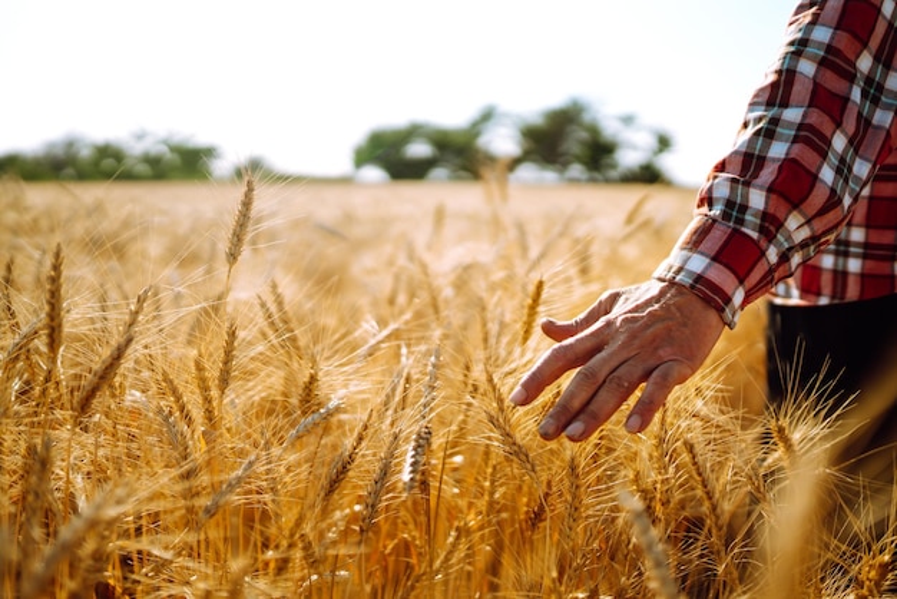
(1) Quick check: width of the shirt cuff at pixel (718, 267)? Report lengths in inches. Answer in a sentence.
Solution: In reality, the shirt cuff at pixel (718, 267) is 3.4in wide.
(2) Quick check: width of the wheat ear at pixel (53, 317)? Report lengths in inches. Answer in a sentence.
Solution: In reality, the wheat ear at pixel (53, 317) is 0.5in wide.
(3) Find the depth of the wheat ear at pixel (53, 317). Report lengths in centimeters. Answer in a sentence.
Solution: In camera coordinates, the wheat ear at pixel (53, 317) has a depth of 67.6cm.
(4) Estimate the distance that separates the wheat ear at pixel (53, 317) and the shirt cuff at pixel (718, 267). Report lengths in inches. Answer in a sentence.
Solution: The real-world distance between the wheat ear at pixel (53, 317) and the shirt cuff at pixel (718, 267) is approximately 20.8in.
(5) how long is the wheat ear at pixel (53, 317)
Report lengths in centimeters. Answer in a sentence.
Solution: The real-world length of the wheat ear at pixel (53, 317) comes to approximately 12.0cm.
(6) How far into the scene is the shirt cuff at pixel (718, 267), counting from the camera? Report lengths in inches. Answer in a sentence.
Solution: From the lens, the shirt cuff at pixel (718, 267) is about 30.0in away.
